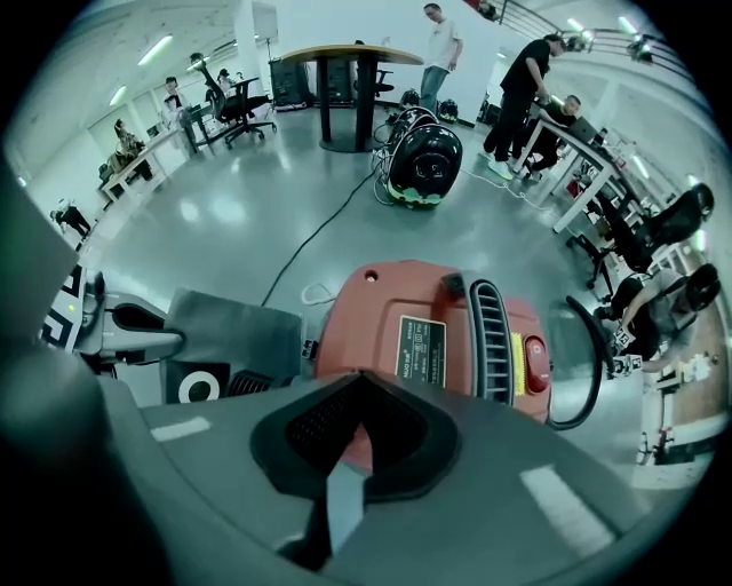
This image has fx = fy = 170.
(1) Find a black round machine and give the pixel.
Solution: (426, 159)
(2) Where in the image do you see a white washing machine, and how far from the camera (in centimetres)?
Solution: not in the image
